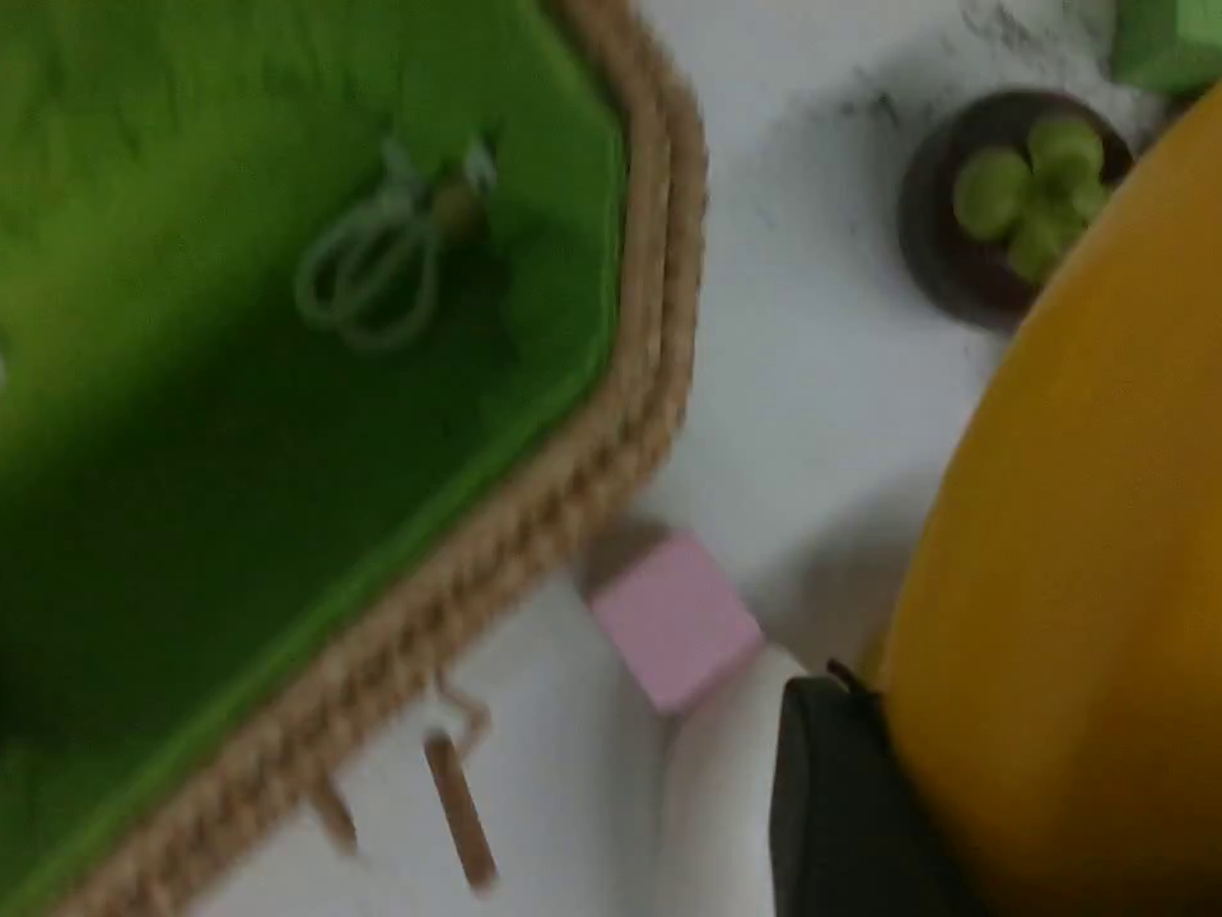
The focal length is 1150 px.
Keeping the pink cube at (680, 625) where it is, which way must the green-lined octagonal tan wicker basket at (238, 511) be moved to reach it, right or left?
[a] right
[b] left
a
Is the width of the pink cube at (680, 625) greater than 2.2cm?
[a] Yes
[b] No
a
